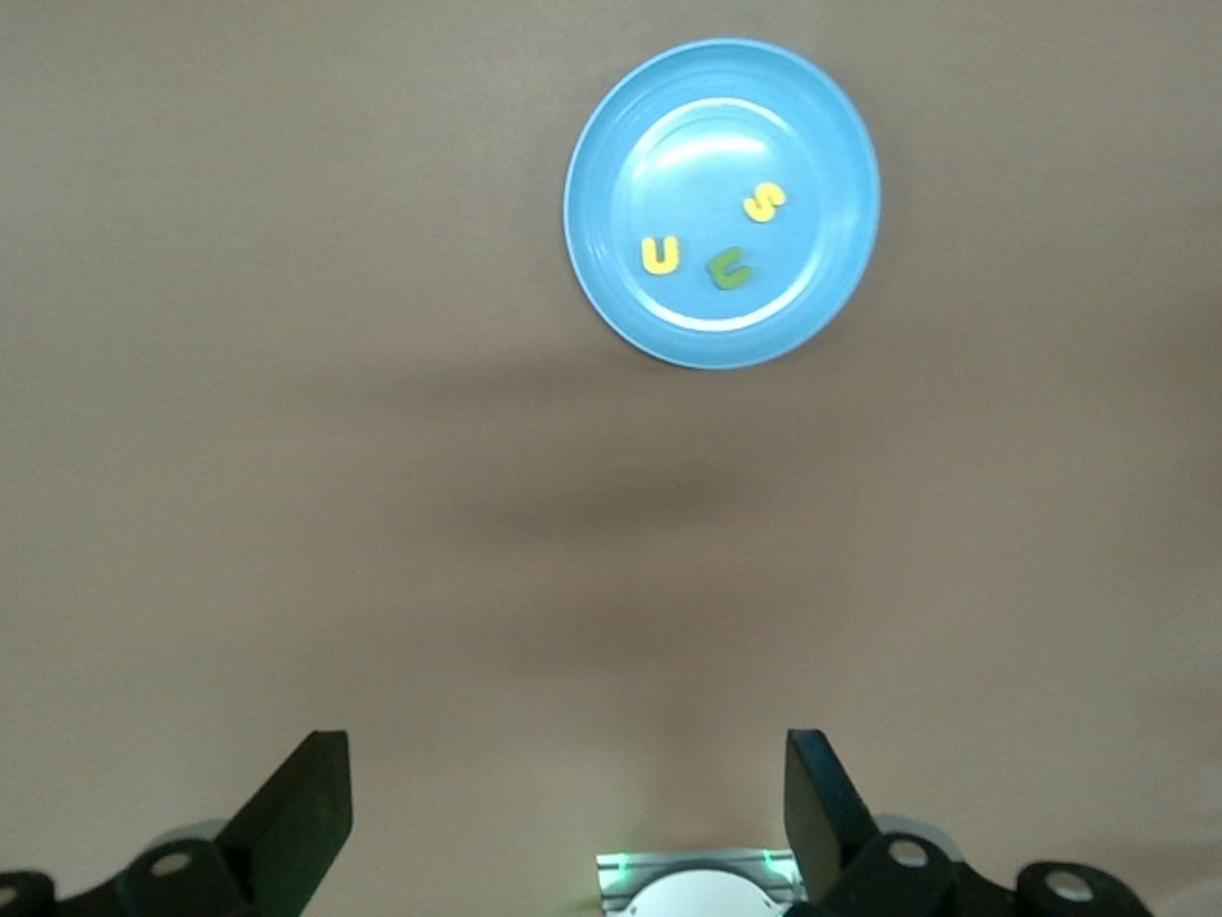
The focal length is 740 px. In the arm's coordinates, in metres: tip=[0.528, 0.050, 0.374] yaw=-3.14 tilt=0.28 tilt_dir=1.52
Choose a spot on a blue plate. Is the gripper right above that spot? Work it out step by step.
Blue plate: pixel (621, 144)
Going straight down, the gripper lands at: (608, 359)
Gap right in the image ≈ 0.011 m
Gap up in the image ≈ 0.138 m
Image right, in the arm's axes = (cos(yaw), sin(yaw)) = (cos(-3.14), sin(-3.14)) = (-1.000, -0.002)
Image up, in the arm's axes = (-sin(yaw), cos(yaw)) = (0.002, -1.000)
Move = gap right × image right + gap up × image up = 0.011 × (-1.000, -0.002) + 0.138 × (0.002, -1.000) = (-0.011, -0.138) m
Goal = tip + move = (0.528, 0.050) + (-0.011, -0.138) = (0.517, -0.088) m
Length of the move = √((-0.011)² + (-0.138)²) = 0.138 m
Lined up (within 0.02 m)? 0.138 ≥ 0.02, so no
